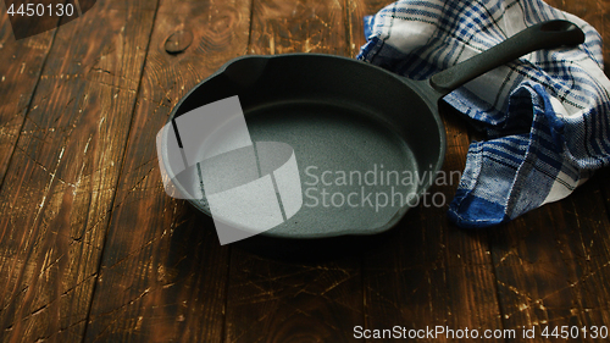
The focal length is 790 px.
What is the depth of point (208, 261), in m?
0.653
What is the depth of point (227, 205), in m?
0.680
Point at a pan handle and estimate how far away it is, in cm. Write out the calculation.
Position in the image: (509, 53)
Edges: (431, 84), (576, 26)
Span in the image = sqrt((576 - 431)^2 + (84 - 26)^2) = 156 px
Physical span: about 13.6 cm
Distance = focal length * physical span / span in the image = 790 * 13.6 / 156 = 68.9 cm
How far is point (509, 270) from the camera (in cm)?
65.0
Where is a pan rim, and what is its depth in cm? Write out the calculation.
Position in the image: (316, 55)
Edges: (165, 131), (445, 150)
Span in the image = sqrt((445 - 165)^2 + (150 - 131)^2) = 281 px
Physical span: about 24.2 cm
Distance = focal length * physical span / span in the image = 790 * 24.2 / 281 = 68.0 cm
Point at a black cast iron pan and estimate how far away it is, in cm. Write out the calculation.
Position in the image: (350, 131)
Edges: (167, 171), (581, 39)
Span in the image = sqrt((581 - 167)^2 + (171 - 39)^2) = 435 px
Physical span: about 39.9 cm
Distance = focal length * physical span / span in the image = 790 * 39.9 / 435 = 72.5 cm
